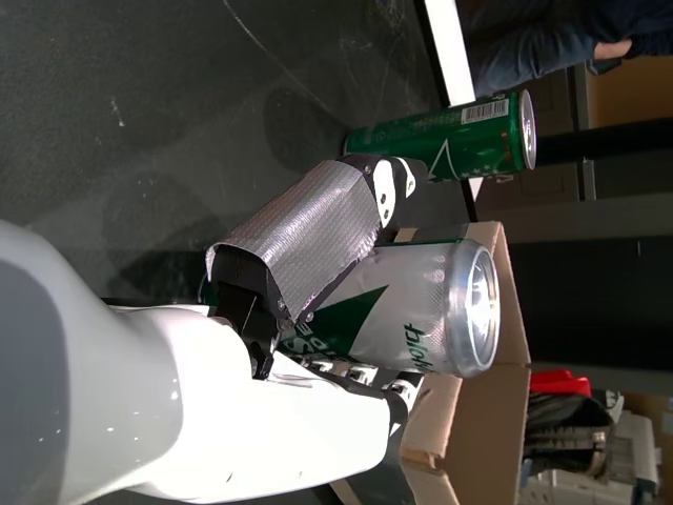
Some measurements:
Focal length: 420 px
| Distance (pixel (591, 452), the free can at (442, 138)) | 116.2 cm |
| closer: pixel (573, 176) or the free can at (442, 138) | the free can at (442, 138) |
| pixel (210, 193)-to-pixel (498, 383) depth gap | 22.8 cm |
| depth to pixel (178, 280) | 18.4 cm |
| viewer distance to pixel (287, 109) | 25.8 cm |
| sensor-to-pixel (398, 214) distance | 38.7 cm |
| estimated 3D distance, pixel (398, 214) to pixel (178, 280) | 24.4 cm |
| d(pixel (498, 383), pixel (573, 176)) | 159.6 cm |
